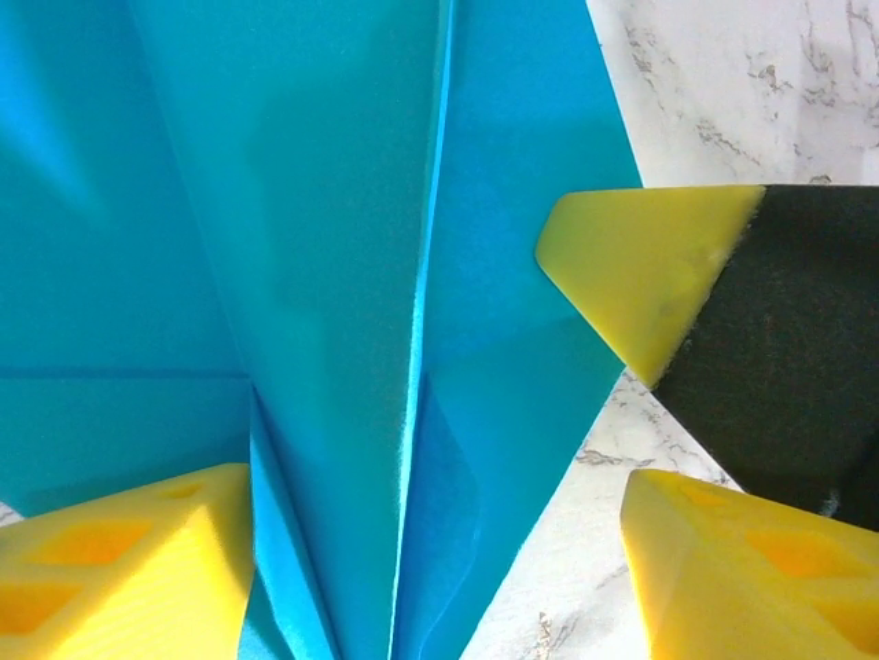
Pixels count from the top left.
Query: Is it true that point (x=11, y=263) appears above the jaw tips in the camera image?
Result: Yes.
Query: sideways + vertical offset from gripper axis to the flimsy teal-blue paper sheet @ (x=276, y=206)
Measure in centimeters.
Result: Left: 2.4 cm, up: 5.0 cm.
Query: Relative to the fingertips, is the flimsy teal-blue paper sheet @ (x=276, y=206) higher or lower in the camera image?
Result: Higher.
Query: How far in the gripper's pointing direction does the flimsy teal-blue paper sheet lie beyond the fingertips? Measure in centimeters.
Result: 0.7 cm.
